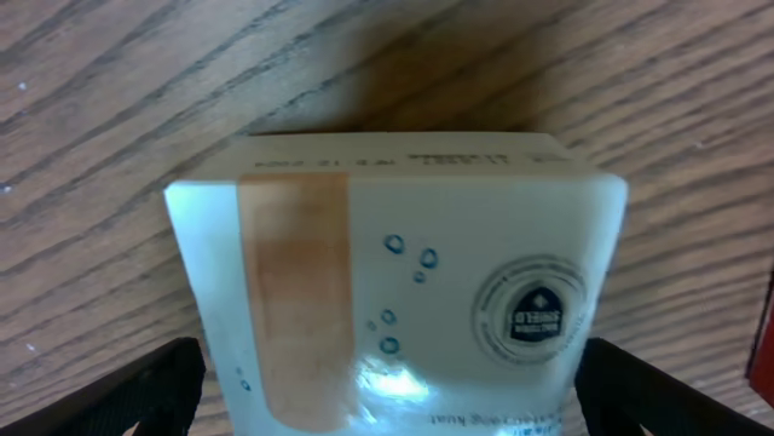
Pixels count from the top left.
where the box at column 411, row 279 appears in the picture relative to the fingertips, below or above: above
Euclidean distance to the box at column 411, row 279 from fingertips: 3.6 centimeters
